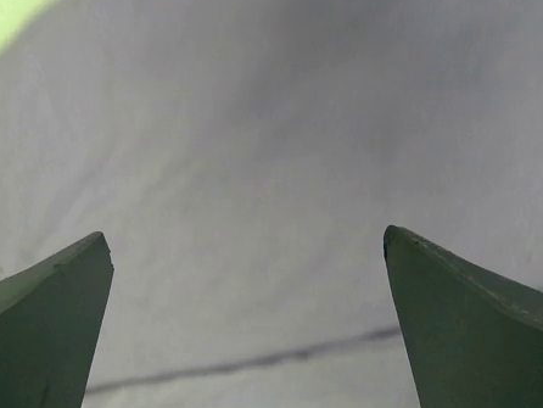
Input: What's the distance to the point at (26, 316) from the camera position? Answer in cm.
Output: It's about 9.2 centimeters away.
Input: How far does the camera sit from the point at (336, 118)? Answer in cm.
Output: It's roughly 22.0 centimeters from the lens.
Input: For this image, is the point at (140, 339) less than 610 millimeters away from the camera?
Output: yes
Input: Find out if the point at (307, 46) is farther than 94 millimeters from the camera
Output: yes
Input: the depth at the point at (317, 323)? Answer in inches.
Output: Roughly 10.9 inches from the viewpoint.
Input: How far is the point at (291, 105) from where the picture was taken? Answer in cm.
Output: Roughly 22.3 centimeters.
